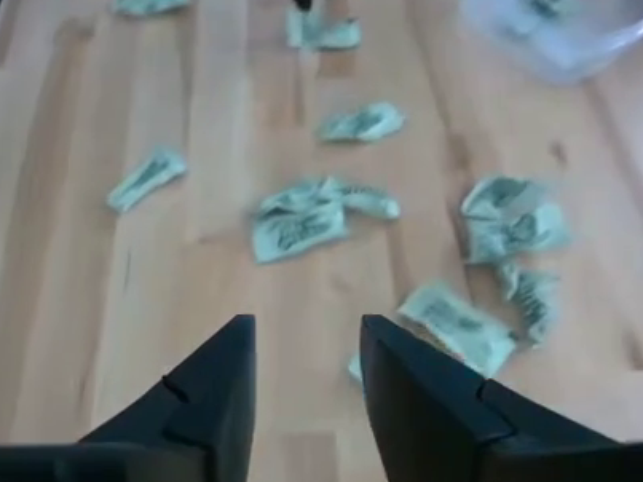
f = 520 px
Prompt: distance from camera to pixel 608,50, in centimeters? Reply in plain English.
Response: Relative to the camera, pixel 608,50 sits at a depth of 39.6 cm.

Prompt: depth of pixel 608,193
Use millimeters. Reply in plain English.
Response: Looking through the camera, pixel 608,193 is about 359 mm away.

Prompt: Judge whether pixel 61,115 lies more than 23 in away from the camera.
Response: nope

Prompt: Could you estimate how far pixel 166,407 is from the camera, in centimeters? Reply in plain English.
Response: Along the camera's viewing axis, pixel 166,407 is 6.5 cm out.

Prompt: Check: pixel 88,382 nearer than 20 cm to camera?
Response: nope

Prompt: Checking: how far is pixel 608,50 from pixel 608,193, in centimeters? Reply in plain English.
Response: Measured in 3D, the distance from pixel 608,50 to pixel 608,193 is 11.4 cm.

